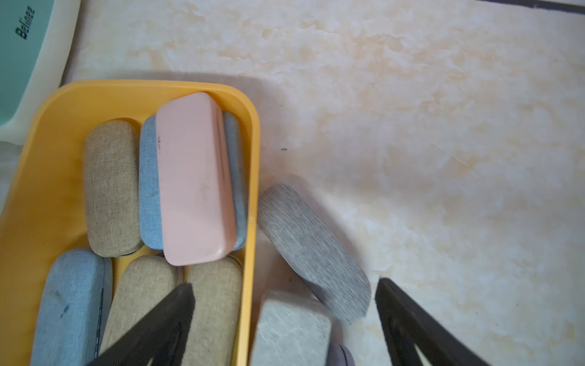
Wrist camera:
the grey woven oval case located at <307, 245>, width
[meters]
0.056 m
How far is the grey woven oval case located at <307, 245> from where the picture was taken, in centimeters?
22.7 cm
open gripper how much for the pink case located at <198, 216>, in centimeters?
7.1 cm
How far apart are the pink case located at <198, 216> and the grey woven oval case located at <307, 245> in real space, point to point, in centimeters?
11.8 cm
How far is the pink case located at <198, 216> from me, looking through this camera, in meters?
0.201 m
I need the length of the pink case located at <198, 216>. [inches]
6.5 in
